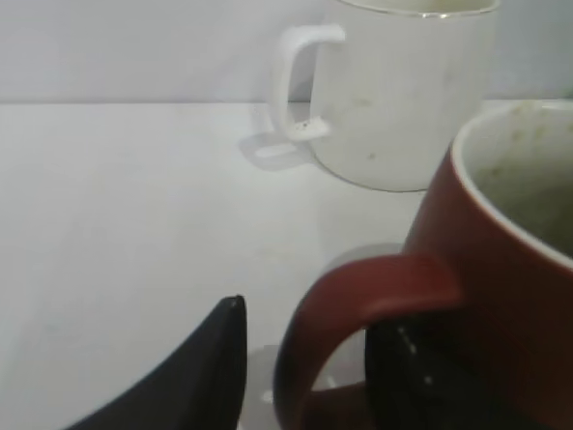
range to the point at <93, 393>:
0.149 m
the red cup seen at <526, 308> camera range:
0.083 m
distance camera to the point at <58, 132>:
0.279 m
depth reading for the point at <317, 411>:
0.120 m
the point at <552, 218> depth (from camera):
0.141 m
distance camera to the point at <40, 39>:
0.287 m
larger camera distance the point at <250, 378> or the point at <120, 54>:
The point at <120, 54>
